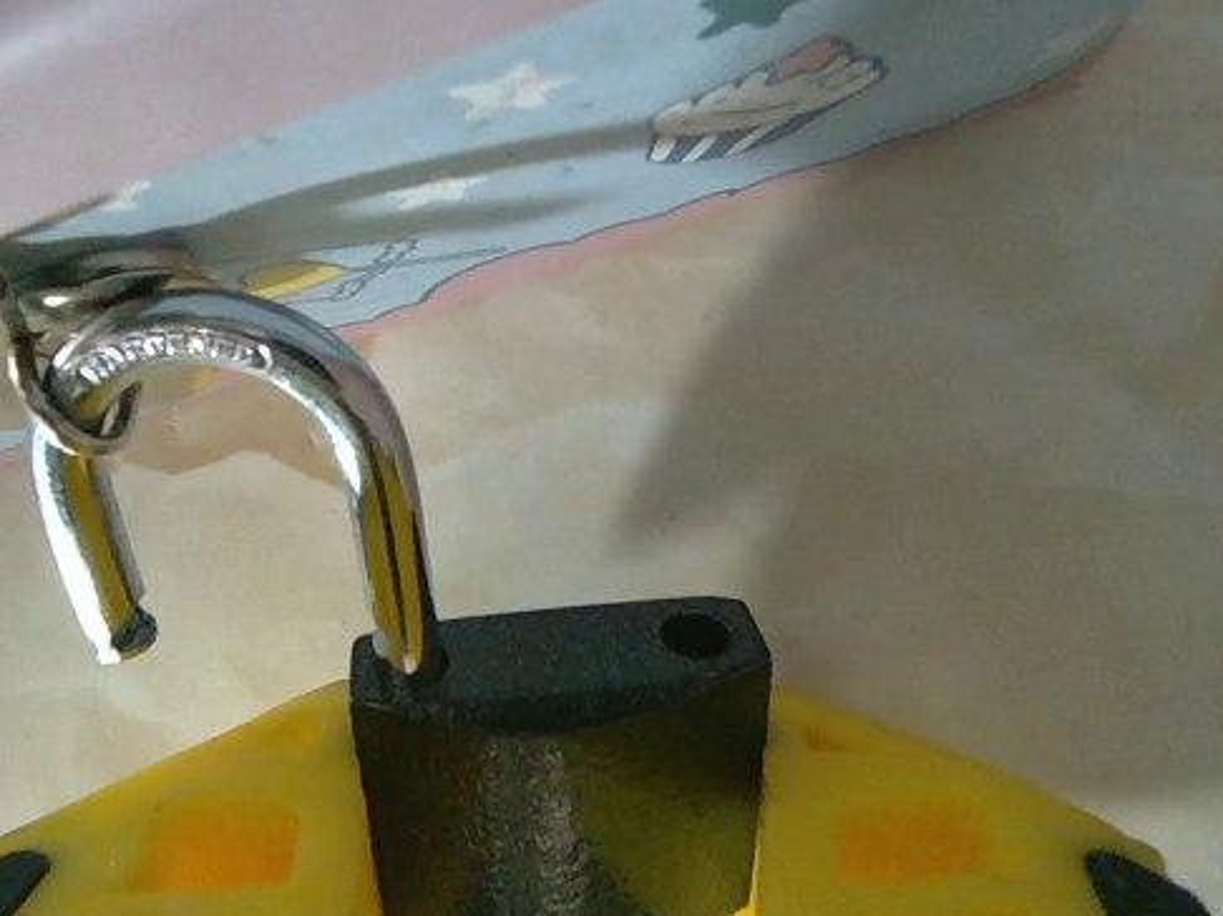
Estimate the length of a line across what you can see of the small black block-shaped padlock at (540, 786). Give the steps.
Real span ~ 3.0 cm
Endpoints: (365, 803), (761, 765)
Span in pixels = sqrt((761 - 365)**2 + (803 - 765)**2) = 398 px
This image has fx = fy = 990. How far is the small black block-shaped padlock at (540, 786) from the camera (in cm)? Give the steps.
Distance = focal length * real span / span in pixels = 990 * 3.0 / 398 = 7.5 cm
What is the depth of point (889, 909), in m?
0.058
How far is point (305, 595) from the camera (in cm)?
11.0
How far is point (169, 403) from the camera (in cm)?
11.5
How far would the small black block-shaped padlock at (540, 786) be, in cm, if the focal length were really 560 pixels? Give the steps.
Distance = focal length * real span / span in pixels = 560 * 3.0 / 398 = 4.2 cm
